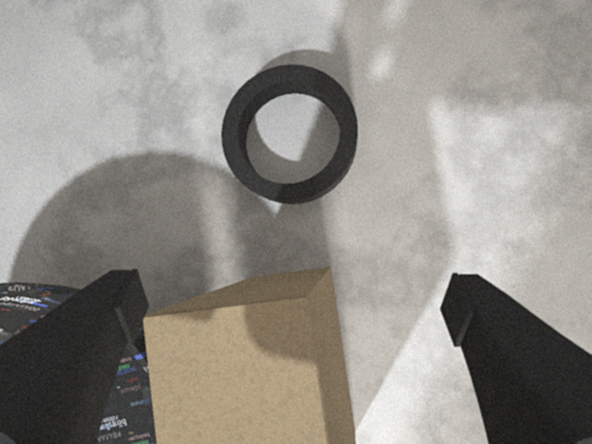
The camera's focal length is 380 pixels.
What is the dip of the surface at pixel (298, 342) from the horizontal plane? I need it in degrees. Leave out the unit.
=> 0
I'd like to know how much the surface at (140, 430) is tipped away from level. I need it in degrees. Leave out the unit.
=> 0
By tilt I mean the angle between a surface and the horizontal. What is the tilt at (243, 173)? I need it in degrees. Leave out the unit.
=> 0
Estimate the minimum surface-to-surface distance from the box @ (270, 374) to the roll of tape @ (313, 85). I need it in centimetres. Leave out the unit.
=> 5.2
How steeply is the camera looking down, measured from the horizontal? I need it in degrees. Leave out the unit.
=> 81
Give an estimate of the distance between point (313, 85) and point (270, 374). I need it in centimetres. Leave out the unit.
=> 21.2
